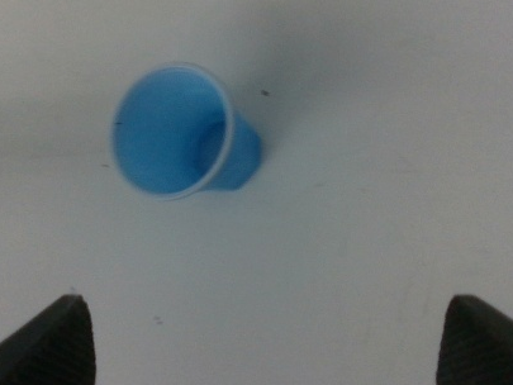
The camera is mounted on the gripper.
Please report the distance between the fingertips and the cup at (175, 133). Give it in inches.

9.5 inches

